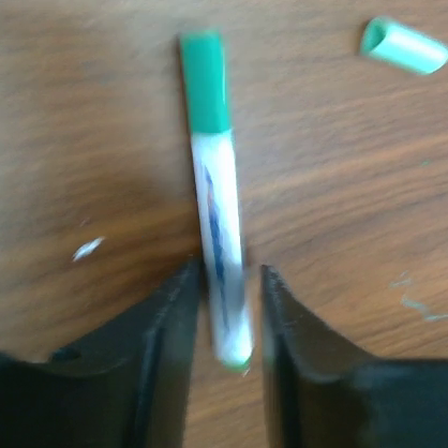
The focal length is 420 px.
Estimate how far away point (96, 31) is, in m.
0.114
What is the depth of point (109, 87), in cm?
12.0
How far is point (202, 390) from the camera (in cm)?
17.1
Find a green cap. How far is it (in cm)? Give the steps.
Location: (205, 75)
Edge pixels: (199, 32), (212, 133)
Size in pixels = √((212 - 199)² + (133 - 32)²) = 102 px
True size ≈ 2.8 cm
Distance = focal length · true size / size in pixels = 420 · 2.8 / 102 = 11.5 cm
